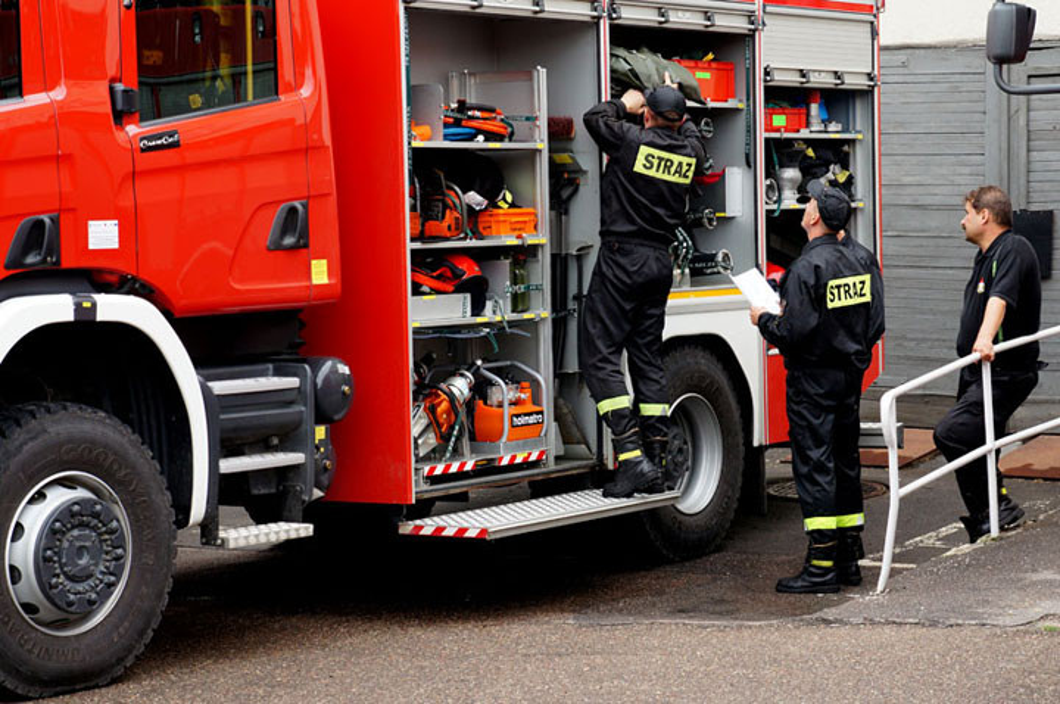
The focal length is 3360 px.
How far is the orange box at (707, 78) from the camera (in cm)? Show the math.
Opposite edges: (678, 64), (733, 64)
Physical span: about 28.4 cm
Span in pixels = 733 - 678 = 55 px
Distance = focal length * physical span / span in pixels = 3360 * 28.4 / 55 = 1735.0 cm
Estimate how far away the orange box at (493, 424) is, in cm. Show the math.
Opposite edges: (472, 421), (544, 422)
Physical span: about 32.0 cm
Span in pixels = sqrt((544 - 472)^2 + (422 - 421)^2) = 72 px
Distance = focal length * physical span / span in pixels = 3360 * 32.0 / 72 = 1493.3 cm
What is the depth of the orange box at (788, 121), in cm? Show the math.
Opposite edges: (764, 120), (807, 120)
Physical span: about 23.2 cm
Span in pixels = 807 - 764 = 43 px
Distance = focal length * physical span / span in pixels = 3360 * 23.2 / 43 = 1812.8 cm
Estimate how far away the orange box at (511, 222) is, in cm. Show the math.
Opposite edges: (476, 222), (538, 222)
Physical span: about 27.8 cm
Span in pixels = 538 - 476 = 62 px
Distance = focal length * physical span / span in pixels = 3360 * 27.8 / 62 = 1506.6 cm
